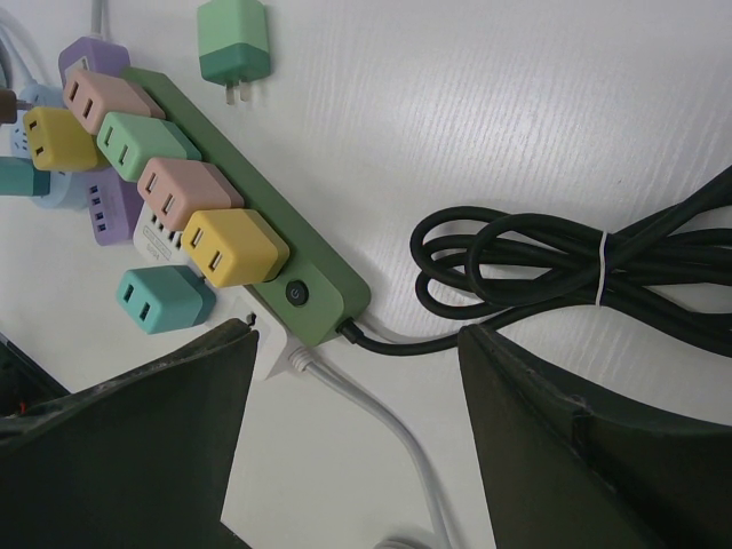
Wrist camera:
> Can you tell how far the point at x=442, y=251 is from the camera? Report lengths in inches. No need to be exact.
about 9 inches
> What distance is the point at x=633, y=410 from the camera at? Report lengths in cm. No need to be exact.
about 7 centimetres
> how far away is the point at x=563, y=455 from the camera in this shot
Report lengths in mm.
about 73 millimetres
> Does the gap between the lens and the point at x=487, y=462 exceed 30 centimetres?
no
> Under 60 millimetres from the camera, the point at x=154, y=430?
no
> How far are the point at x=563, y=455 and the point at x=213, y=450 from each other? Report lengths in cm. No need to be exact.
about 8 centimetres
